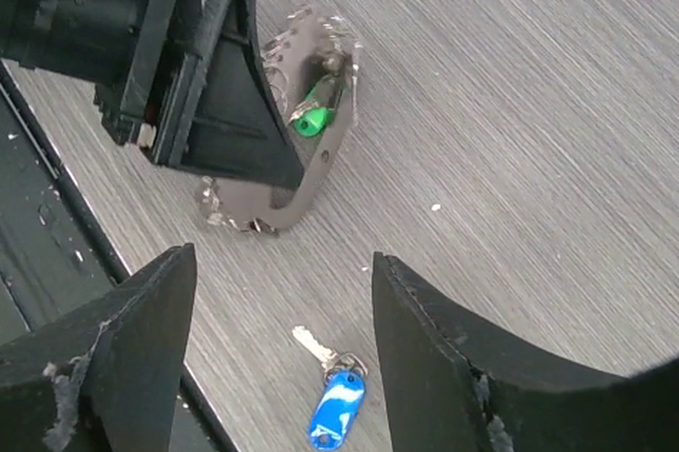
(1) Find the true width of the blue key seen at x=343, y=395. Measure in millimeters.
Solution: 23 millimeters or so.
